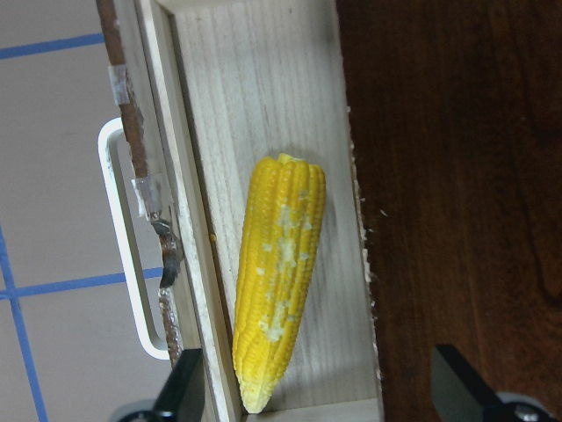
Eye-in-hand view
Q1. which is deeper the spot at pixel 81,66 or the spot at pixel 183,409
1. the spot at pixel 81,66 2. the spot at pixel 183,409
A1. 1

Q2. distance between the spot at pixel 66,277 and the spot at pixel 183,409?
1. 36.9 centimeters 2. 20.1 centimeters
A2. 1

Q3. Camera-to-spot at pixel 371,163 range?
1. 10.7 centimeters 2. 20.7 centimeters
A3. 2

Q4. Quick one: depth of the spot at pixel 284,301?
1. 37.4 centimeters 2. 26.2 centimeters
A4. 2

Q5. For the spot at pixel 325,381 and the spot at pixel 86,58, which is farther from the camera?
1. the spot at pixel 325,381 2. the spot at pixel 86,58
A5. 2

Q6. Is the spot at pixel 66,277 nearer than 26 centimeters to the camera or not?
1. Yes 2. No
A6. 2

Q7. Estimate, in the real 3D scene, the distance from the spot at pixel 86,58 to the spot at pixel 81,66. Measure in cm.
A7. 0.9 centimeters

